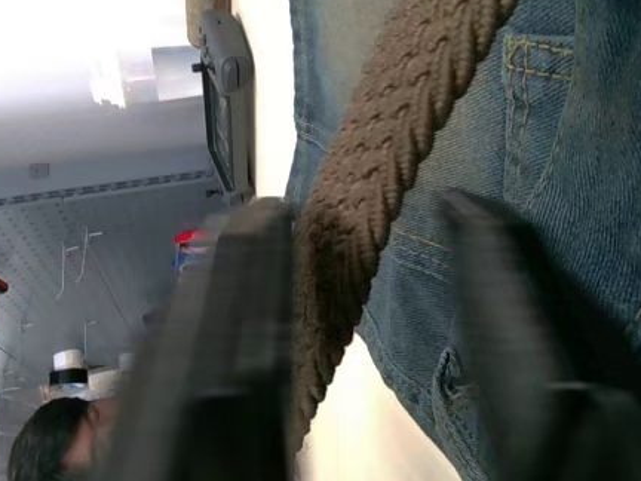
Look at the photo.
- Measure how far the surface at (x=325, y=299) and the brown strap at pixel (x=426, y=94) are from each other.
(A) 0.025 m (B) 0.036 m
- (B)
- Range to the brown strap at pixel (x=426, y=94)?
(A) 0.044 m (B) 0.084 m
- (B)
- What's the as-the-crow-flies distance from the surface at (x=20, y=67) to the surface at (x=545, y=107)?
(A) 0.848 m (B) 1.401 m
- (A)
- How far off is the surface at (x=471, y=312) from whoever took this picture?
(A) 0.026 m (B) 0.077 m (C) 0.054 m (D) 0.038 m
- (B)
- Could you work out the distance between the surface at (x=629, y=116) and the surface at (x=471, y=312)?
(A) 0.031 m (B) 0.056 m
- (B)
